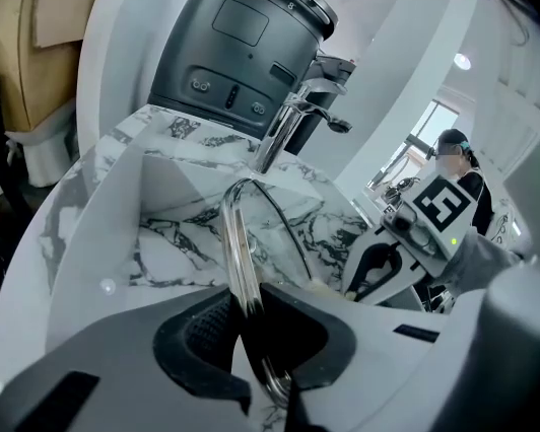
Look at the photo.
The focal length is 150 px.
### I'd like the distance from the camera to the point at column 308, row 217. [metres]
0.413 m.

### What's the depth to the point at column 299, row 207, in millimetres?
360 mm.

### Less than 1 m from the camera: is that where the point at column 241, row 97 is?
Yes.

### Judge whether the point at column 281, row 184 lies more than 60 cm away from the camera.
No.

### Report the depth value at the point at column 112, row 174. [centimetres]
7.3 cm.

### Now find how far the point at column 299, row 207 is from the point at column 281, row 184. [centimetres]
8.7 cm.

